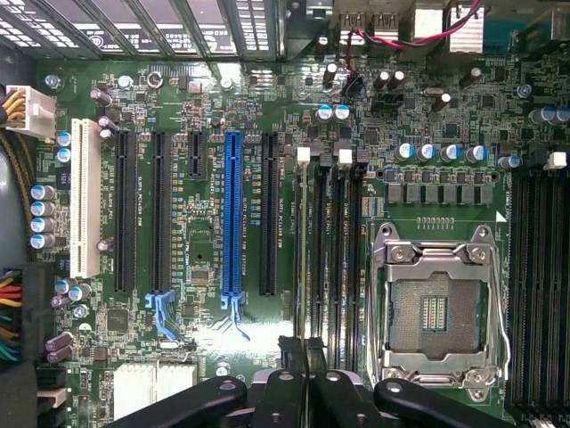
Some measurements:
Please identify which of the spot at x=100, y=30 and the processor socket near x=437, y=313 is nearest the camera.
The spot at x=100, y=30.
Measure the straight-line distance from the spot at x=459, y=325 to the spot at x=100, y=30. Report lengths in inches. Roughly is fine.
Roughly 10 inches in a straight line.
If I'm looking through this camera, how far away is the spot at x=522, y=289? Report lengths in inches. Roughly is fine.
8 inches.
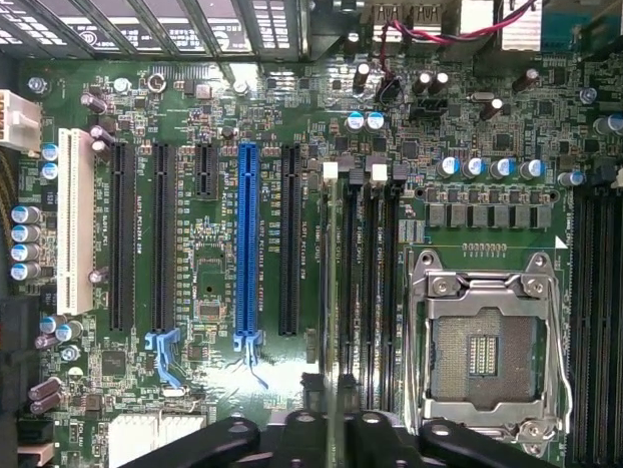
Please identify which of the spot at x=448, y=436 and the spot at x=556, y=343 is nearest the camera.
The spot at x=448, y=436.
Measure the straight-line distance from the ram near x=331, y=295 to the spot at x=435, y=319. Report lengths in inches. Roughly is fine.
Roughly 2 inches in a straight line.
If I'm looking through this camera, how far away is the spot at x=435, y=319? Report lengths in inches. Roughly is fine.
8 inches.
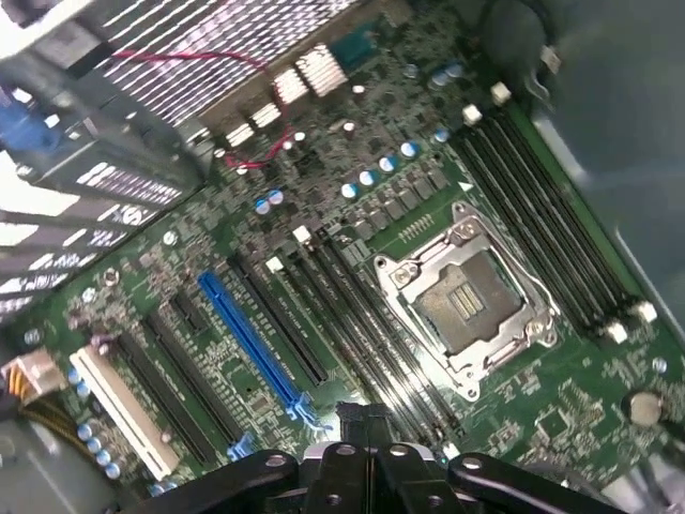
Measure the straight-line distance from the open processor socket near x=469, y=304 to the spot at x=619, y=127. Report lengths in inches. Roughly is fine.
Roughly 5 inches in a straight line.
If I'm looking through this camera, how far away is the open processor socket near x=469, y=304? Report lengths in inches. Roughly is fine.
10 inches.
